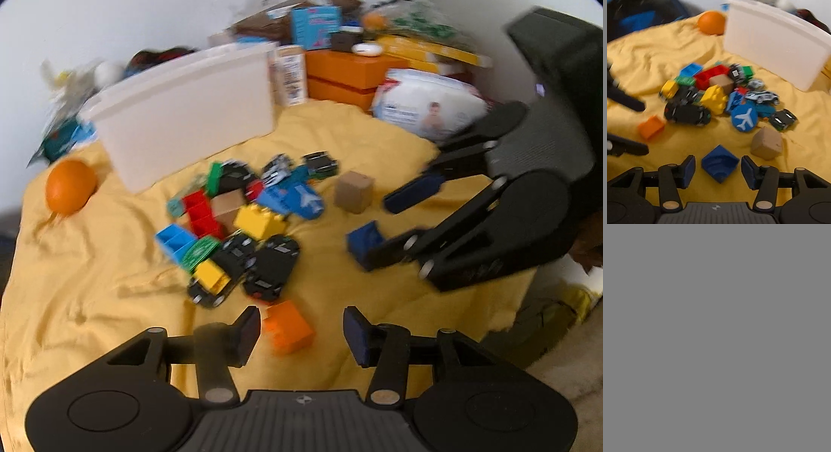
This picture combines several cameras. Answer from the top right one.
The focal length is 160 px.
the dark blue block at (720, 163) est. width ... 34 mm.
